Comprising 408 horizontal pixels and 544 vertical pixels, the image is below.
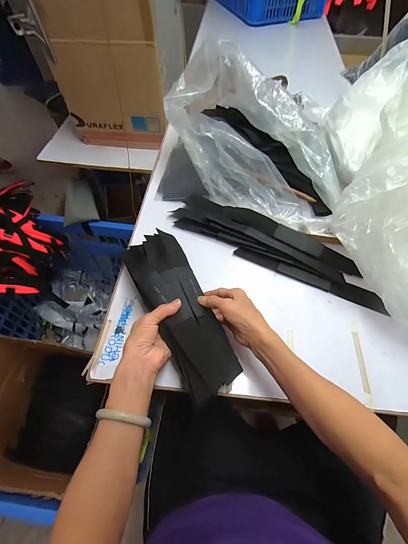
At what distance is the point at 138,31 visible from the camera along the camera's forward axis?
0.616m

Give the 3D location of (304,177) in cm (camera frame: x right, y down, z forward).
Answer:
(21.9, -20.3, 56.3)

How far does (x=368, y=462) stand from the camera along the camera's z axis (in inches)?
10.58

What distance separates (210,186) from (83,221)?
0.565m

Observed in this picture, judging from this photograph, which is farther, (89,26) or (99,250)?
(99,250)

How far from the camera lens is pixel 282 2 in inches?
45.33

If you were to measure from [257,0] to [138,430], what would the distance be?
1.621 metres

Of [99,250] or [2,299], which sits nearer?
[2,299]

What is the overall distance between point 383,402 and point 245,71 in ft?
2.172

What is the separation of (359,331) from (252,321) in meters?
0.226

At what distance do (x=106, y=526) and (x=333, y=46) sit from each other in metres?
1.583

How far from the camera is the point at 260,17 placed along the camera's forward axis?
1.177m

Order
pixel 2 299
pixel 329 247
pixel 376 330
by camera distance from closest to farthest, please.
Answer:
1. pixel 376 330
2. pixel 329 247
3. pixel 2 299

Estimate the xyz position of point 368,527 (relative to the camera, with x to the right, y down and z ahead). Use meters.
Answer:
(0.245, 0.380, 0.366)

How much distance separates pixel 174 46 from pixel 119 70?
28.5 cm

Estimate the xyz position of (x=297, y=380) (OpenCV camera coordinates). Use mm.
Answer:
(121, 141, 326)

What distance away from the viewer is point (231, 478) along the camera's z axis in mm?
386

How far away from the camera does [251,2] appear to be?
1.144 meters

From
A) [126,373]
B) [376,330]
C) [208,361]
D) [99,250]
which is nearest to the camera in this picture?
[126,373]

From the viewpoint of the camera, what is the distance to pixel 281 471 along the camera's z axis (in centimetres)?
38.3

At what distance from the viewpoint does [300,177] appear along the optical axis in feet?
1.869

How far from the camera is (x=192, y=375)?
35.0cm

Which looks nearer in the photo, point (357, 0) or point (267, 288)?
point (267, 288)
